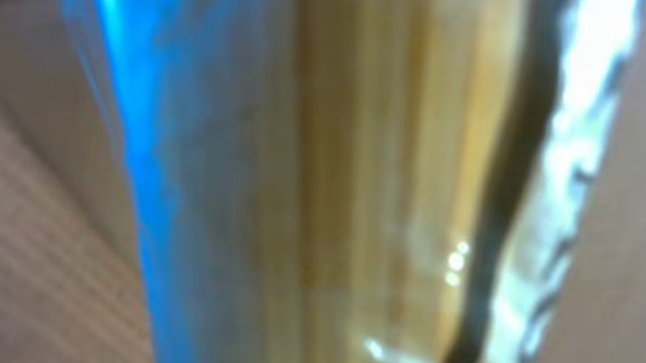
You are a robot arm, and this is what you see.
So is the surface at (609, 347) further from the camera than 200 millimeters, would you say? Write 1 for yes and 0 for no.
1
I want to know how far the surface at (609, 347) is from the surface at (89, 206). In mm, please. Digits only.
370
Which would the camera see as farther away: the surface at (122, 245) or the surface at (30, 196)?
surface at (122, 245)
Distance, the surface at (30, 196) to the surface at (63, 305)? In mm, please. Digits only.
55
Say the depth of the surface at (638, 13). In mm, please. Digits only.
181
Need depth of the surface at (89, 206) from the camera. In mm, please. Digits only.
253
